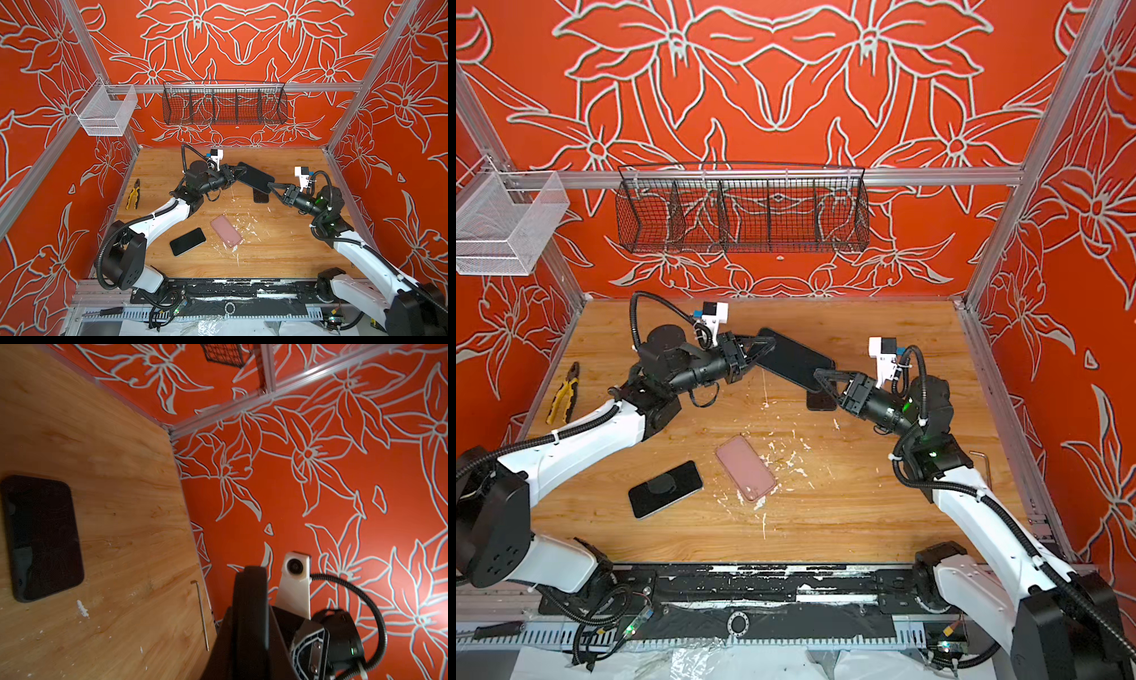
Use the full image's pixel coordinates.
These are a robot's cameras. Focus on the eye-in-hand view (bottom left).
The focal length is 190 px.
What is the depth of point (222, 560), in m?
0.72
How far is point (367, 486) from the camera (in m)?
0.62
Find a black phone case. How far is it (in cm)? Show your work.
Location: (42, 537)
Endpoints: (34, 477), (50, 595)
Span in pixels = √((50 - 34)² + (595 - 477)²) = 119 px
Physical span ≈ 15.0 cm
Depth = focal length × physical span / span in pixels = 190 × 15.0 / 119 = 23.9 cm
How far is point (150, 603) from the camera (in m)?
0.41
